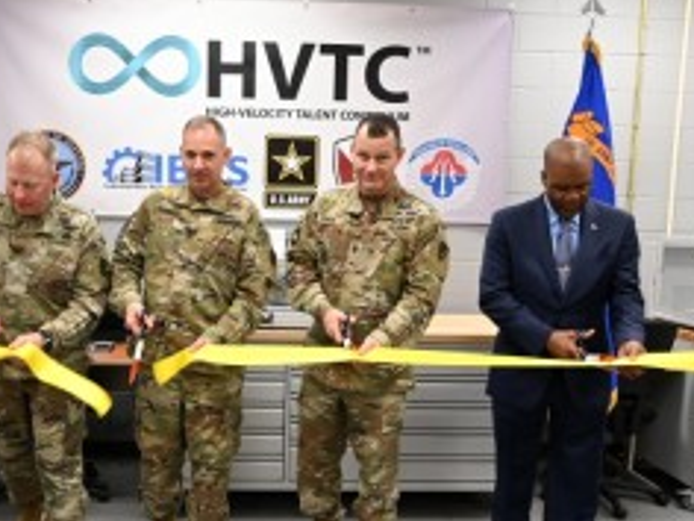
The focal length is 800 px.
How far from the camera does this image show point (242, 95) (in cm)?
429

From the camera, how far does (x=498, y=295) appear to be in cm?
277

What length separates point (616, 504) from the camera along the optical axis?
3786 millimetres

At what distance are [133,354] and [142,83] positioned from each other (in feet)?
6.70

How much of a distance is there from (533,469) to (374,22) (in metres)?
2.54

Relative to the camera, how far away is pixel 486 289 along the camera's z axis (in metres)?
2.81

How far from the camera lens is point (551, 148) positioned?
2685 mm

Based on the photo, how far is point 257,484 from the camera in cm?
361

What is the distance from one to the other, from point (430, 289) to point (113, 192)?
7.09ft

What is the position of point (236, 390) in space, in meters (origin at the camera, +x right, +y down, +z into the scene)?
(-0.39, 0.45, 2.73)

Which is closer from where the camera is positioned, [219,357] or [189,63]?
[219,357]

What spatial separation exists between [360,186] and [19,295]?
1.20m

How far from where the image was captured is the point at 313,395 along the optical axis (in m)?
2.82

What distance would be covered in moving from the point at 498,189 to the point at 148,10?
2092 mm

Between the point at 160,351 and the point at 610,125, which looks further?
the point at 610,125

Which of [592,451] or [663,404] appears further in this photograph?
[663,404]

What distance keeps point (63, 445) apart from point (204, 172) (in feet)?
3.44

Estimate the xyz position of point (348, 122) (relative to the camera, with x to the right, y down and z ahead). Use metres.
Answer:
(-0.01, -0.72, 4.37)

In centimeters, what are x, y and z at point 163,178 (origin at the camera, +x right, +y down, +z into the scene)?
(-99, -42, 424)

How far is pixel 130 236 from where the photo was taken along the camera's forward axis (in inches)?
110

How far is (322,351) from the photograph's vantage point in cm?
256
